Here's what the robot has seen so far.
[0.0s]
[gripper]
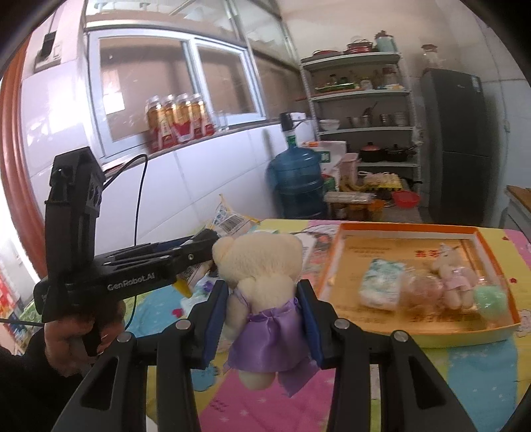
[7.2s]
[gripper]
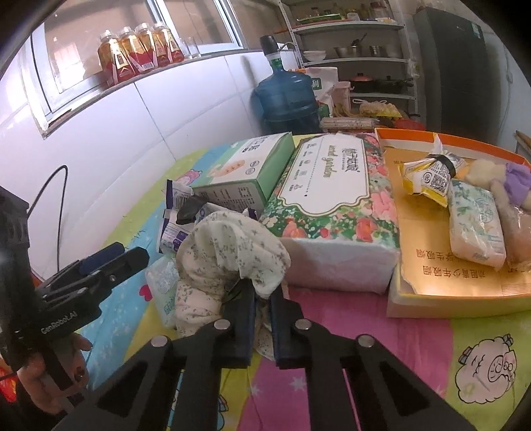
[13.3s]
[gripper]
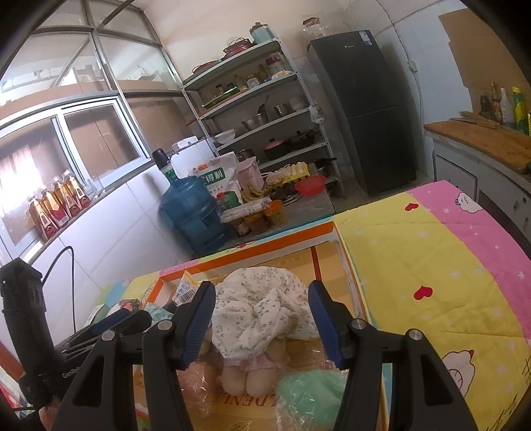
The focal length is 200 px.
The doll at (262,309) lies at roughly 12.8 cm from the camera.
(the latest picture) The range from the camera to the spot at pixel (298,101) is 167.5 cm.
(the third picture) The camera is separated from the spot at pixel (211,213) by 101.3 cm.
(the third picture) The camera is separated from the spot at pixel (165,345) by 6.3 cm.
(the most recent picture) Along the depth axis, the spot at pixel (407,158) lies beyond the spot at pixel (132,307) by 117.6 cm.
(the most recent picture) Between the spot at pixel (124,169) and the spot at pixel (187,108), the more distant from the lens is the spot at pixel (187,108).
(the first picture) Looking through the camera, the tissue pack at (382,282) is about 22.4 cm away.
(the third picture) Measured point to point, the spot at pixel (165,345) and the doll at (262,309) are 7.5 cm apart.
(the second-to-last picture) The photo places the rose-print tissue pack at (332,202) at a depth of 10.6 cm.
